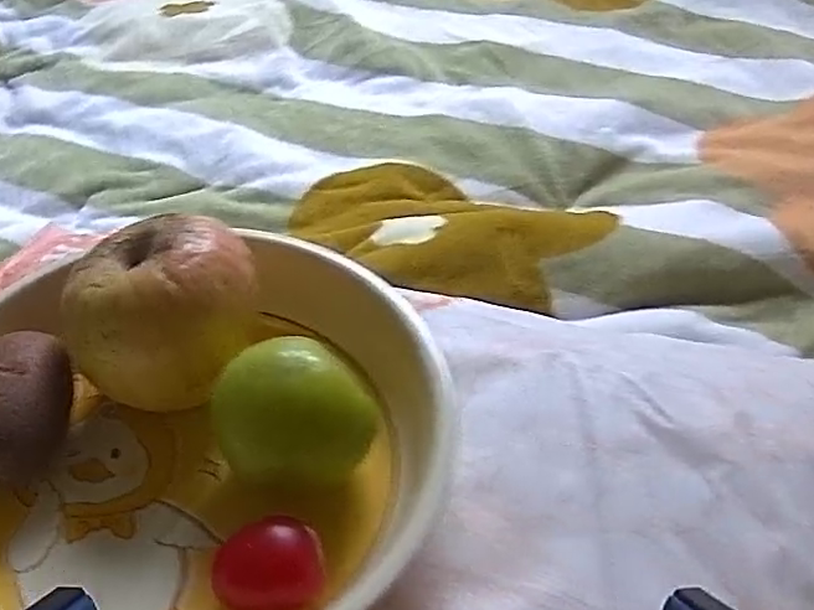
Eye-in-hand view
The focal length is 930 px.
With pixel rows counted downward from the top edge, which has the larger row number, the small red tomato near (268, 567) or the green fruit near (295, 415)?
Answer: the small red tomato
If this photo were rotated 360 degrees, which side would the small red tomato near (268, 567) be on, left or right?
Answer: left
